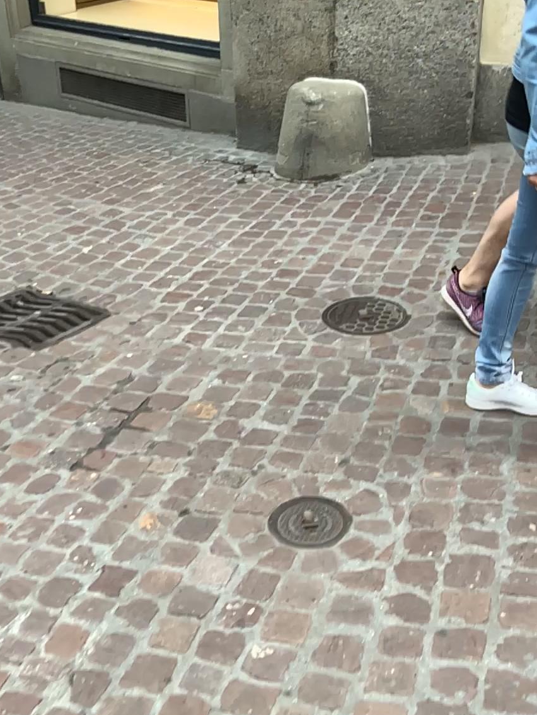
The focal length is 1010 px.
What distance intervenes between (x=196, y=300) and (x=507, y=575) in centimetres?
179

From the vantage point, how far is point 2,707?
198cm

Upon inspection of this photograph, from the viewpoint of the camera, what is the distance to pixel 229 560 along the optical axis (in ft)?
7.71

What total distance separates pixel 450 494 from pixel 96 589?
89 cm

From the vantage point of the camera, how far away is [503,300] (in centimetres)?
276

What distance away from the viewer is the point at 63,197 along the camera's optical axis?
490 cm

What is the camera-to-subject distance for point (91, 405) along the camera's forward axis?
10.0ft

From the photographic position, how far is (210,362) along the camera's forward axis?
3.24 m

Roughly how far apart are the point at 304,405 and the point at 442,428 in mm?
415

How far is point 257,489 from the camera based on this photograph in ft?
8.53

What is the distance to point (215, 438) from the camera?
284 cm

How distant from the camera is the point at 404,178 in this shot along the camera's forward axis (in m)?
4.64

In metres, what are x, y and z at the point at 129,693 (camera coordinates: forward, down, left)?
(1.99, 0.67, 0.28)

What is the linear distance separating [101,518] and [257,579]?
482 millimetres

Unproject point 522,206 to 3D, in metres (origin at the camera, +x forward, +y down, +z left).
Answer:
(2.49, -0.37, -0.62)

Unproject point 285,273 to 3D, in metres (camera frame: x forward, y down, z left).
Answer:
(3.84, -0.32, -0.07)

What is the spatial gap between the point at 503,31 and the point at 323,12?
0.84 meters
